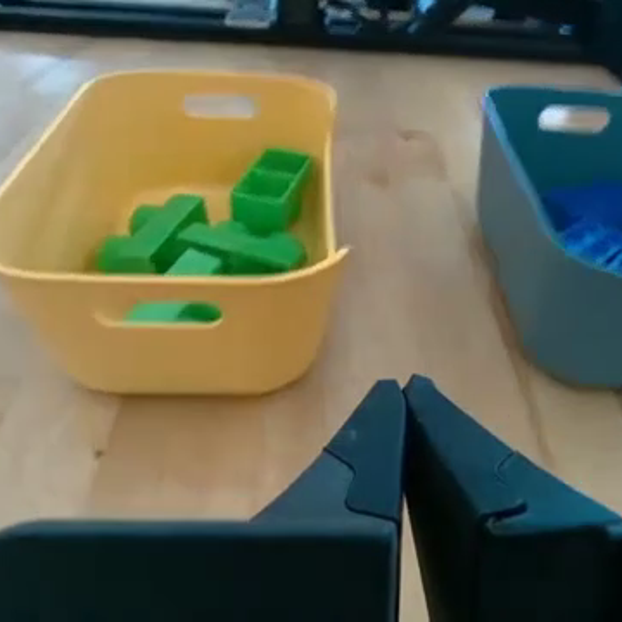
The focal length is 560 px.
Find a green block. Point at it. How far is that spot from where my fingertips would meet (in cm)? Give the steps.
Where the fingertips would meet: at (400, 414), depth ≈ 11.0 cm
Green block: at (268, 189), depth ≈ 33.0 cm
Forward = object depth - fingertip depth = 33.0 - 11.0 = 22.0 cm
Right of the fingertips ≈ -5.7 cm
Down from the fingertips ≈ -9.4 cm
Distance = sqrt(forward^2 + right^2 + down^2) = sqrt(22.0^2 + (-5.7)^2 + (-9.4)^2) = 24.6 cm
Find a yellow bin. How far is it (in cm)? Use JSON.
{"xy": [158, 135], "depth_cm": 35.2}
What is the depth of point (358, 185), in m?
0.410
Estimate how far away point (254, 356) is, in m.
0.231
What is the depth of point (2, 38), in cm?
58.7
